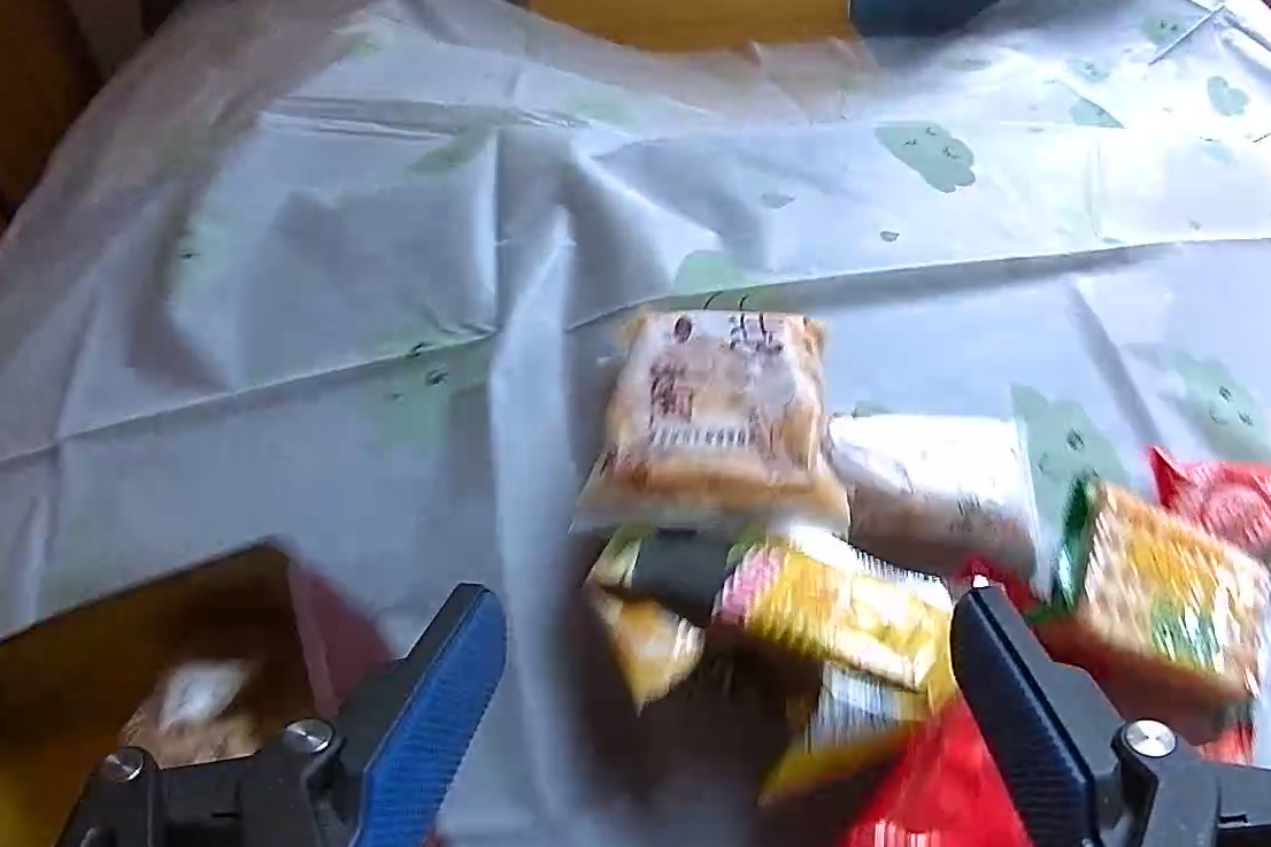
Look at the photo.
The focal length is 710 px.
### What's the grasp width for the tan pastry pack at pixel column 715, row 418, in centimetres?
I'd say 6.5 cm.

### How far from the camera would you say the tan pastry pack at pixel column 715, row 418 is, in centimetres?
The depth is 20.2 cm.

